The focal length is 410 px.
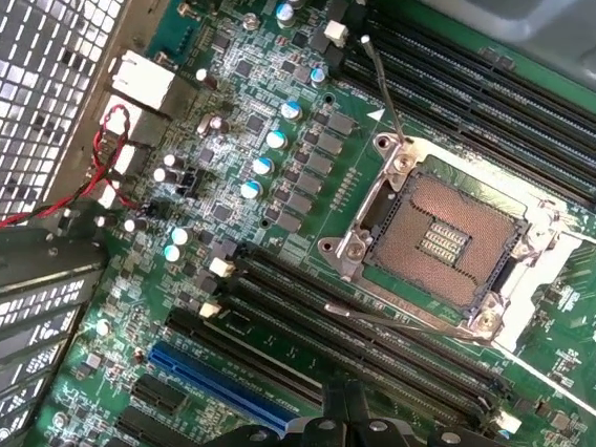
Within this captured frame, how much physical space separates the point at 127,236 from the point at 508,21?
20.4cm

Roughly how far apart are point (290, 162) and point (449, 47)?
0.294 ft

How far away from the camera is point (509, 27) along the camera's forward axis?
0.177 metres

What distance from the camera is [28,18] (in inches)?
5.22

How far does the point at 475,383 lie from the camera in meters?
0.196

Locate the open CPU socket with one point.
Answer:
(440, 235)

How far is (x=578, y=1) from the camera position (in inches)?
5.56

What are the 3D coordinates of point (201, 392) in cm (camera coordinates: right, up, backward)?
(-5.0, -8.9, -21.4)

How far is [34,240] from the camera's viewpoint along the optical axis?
7.27 inches

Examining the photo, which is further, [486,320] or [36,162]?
[486,320]

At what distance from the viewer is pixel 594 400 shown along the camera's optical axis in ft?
0.626

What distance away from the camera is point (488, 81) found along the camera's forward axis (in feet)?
0.618

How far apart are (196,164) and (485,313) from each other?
15.6 cm

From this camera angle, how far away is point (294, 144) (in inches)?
7.90

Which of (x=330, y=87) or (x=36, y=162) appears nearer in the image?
(x=36, y=162)

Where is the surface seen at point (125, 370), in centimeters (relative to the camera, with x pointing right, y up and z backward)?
(-9.2, -7.8, -21.8)

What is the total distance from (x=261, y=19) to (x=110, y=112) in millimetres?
83
